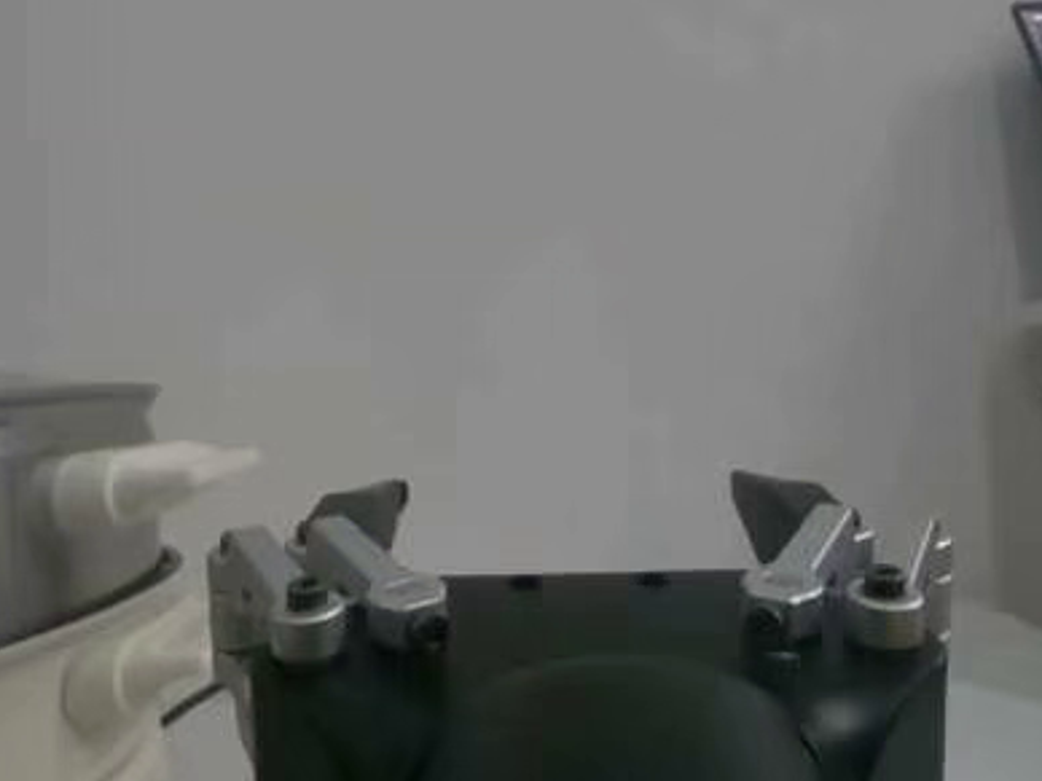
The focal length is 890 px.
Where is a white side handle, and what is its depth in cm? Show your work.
Pixel: (122, 487)
Edges: (150, 445), (160, 514)
Size in the image = sqrt((160 - 150)^2 + (514 - 445)^2) = 70 px
True size ≈ 2.3 cm
Depth = focal length * true size / size in the image = 890 * 2.3 / 70 = 29.2 cm
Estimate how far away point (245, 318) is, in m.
0.640
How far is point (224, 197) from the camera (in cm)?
64.4
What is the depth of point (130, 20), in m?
0.645
